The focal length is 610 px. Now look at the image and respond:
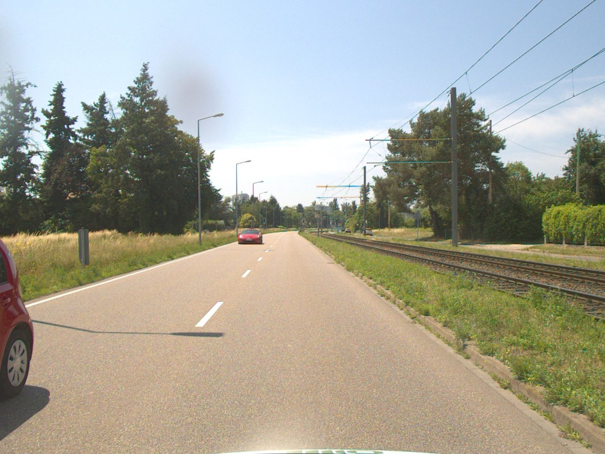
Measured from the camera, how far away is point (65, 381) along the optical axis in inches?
238

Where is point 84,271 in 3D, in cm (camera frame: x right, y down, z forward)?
(-614, 120, 1721)

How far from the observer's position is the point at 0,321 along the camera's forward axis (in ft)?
16.5

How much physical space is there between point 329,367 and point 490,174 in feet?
186

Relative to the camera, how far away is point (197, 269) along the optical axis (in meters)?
21.7

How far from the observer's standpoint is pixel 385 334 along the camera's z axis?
8834 mm

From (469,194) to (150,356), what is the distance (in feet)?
188

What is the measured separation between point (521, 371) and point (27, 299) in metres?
4.69

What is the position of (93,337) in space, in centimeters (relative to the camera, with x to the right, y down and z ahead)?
(-291, 146, 850)

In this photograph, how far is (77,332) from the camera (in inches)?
347

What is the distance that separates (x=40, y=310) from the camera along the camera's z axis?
231 inches

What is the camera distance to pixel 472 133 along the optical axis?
61.6 metres

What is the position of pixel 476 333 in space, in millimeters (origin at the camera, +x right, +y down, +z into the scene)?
(2247, 1307, 7883)

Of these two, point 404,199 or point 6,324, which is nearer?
point 6,324

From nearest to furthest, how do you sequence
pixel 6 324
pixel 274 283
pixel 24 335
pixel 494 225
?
1. pixel 6 324
2. pixel 24 335
3. pixel 274 283
4. pixel 494 225

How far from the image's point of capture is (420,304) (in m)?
10.5

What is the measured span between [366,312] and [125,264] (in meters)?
13.9

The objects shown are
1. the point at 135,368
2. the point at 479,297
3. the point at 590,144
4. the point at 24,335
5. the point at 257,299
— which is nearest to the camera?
the point at 24,335

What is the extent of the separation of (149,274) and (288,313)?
1018 centimetres

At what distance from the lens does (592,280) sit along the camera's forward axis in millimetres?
17296

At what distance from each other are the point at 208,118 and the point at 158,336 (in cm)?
3384

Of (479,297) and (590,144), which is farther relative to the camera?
(590,144)

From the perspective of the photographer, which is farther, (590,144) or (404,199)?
(404,199)
